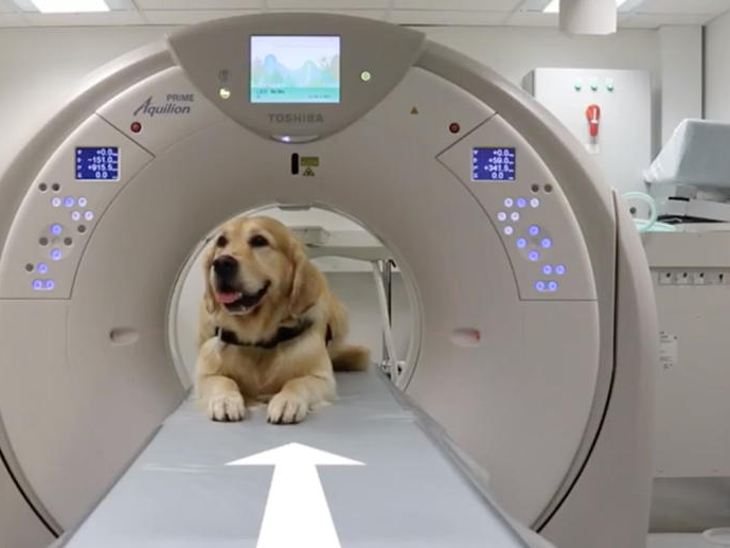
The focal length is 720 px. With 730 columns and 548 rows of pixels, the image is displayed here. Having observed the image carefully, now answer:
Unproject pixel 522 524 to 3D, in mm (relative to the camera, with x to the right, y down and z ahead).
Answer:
(254, 403, 1169)

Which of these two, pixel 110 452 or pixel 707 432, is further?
pixel 707 432

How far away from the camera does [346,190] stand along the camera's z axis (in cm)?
128

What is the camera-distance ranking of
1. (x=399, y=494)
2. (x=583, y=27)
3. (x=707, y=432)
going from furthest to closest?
1. (x=707, y=432)
2. (x=583, y=27)
3. (x=399, y=494)

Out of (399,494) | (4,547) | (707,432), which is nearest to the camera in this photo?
(399,494)

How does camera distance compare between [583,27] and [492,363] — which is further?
[583,27]

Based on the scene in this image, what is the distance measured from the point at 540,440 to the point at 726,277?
2.22m

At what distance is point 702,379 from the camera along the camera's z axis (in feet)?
9.83

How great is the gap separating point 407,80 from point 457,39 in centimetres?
277

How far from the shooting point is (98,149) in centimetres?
115

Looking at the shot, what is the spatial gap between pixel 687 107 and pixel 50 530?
3569mm

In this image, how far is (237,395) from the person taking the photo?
1.28 meters

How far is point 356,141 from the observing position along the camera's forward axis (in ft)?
4.01

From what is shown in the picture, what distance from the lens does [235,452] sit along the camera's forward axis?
40.8 inches

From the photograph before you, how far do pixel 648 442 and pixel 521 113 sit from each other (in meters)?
0.57

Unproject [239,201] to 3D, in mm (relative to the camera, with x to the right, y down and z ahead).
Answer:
(-227, -130, 1284)

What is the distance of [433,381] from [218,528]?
2.03 ft

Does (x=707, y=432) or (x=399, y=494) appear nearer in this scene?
(x=399, y=494)

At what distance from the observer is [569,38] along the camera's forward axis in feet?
12.5

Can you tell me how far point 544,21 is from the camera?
3.70 m

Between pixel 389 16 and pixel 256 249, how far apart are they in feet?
8.13

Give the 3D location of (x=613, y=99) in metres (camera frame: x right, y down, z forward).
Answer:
(1.25, -0.88, 3.69)

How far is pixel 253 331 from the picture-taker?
4.93 feet
